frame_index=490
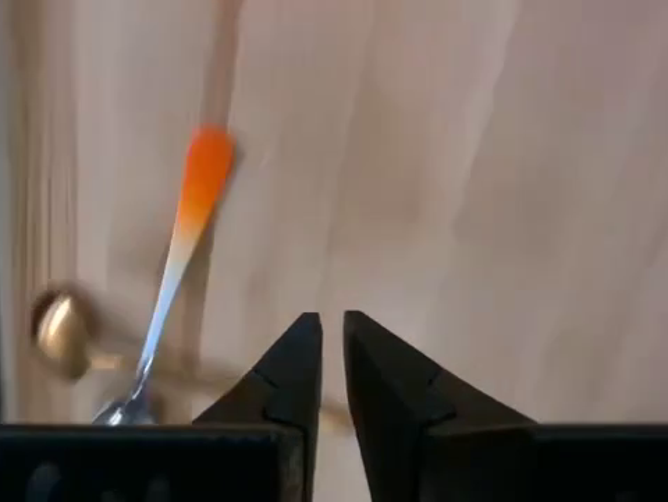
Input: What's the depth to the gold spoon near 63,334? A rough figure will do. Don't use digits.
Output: one hundred eighty millimetres
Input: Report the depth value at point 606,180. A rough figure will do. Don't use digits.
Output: one hundred fifty millimetres
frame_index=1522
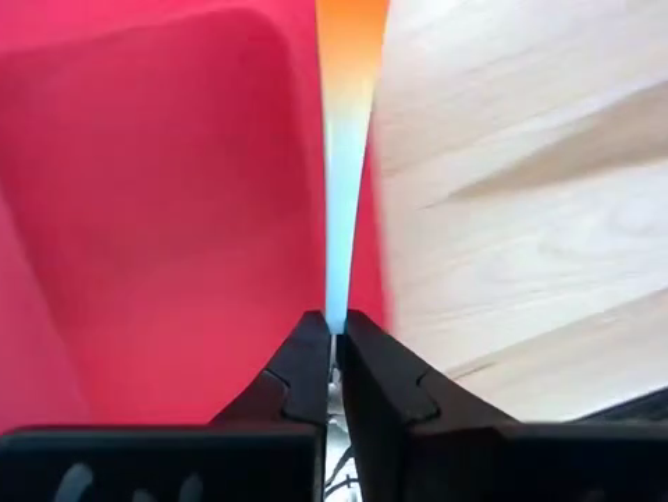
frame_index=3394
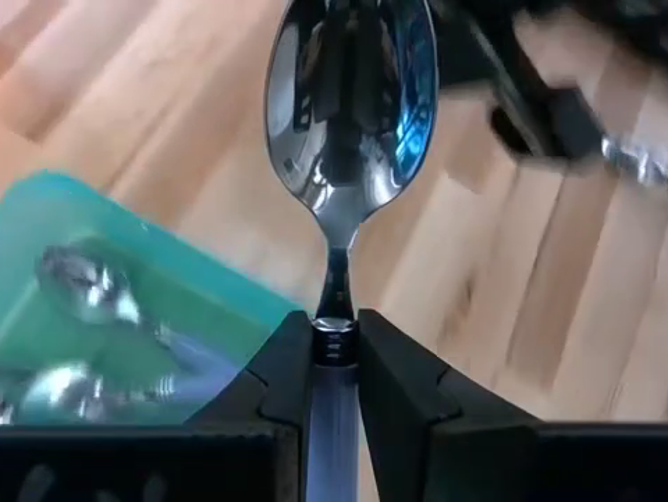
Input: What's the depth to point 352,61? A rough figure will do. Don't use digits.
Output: ninety millimetres
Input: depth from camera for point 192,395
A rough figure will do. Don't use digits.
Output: two hundred thirty-four millimetres
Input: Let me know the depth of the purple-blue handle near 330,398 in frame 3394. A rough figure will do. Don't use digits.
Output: ninety-four millimetres
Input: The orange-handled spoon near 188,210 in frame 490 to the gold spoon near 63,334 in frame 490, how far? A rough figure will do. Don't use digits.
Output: eighty-one millimetres
